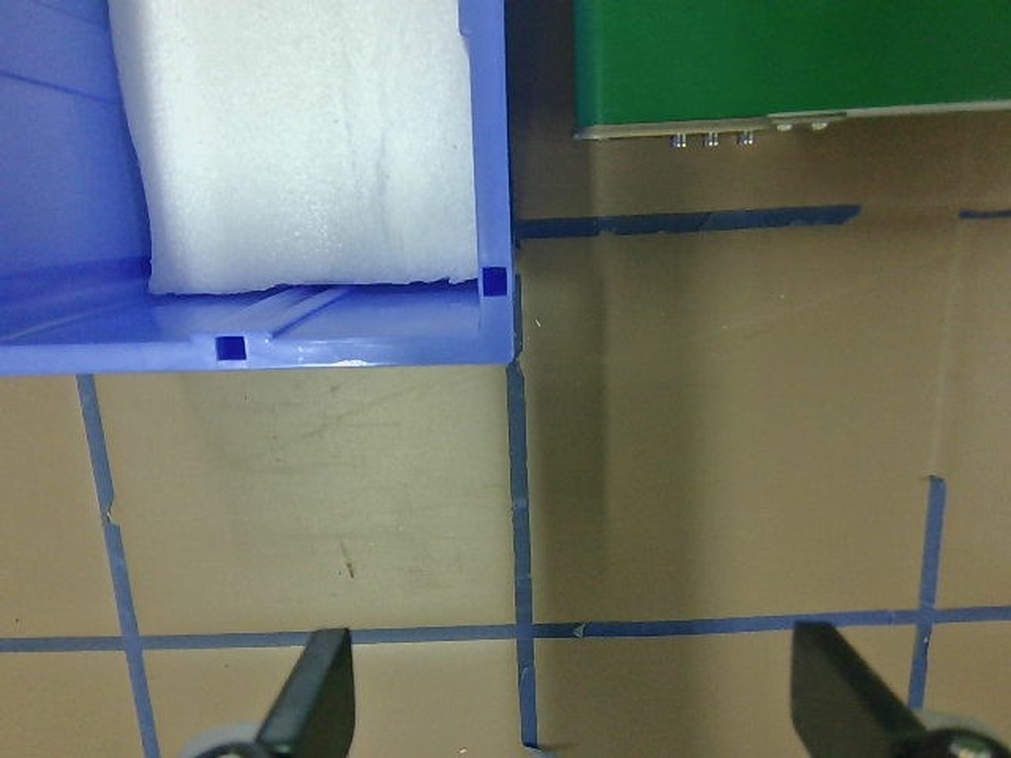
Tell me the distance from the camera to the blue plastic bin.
Approximately 12.4 inches.
